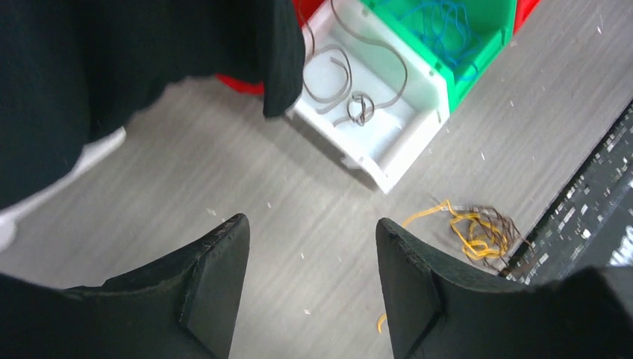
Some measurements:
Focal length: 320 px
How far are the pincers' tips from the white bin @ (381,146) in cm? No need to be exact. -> 27 cm
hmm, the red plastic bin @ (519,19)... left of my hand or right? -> Right
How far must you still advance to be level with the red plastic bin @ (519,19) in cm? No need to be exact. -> 29 cm
